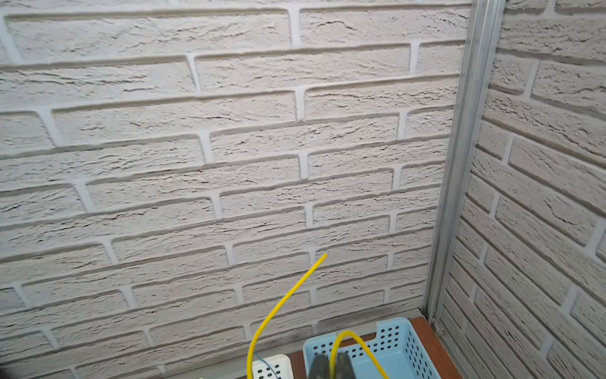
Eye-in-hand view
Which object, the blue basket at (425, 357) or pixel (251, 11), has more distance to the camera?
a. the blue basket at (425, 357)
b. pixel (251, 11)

a.

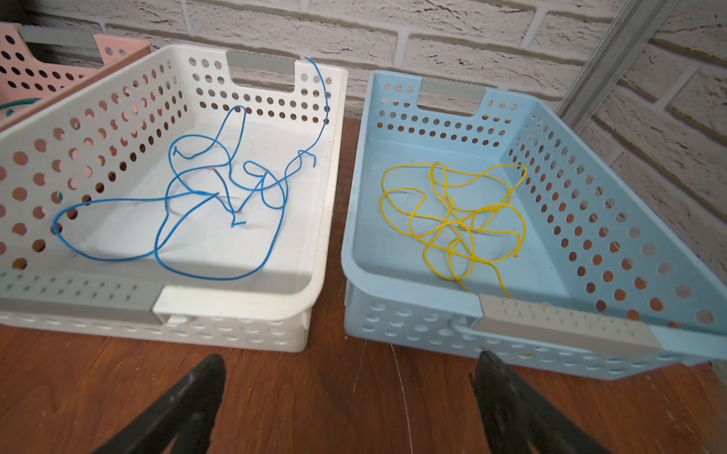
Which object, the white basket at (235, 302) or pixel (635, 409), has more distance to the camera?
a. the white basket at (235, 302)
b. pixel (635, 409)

b.

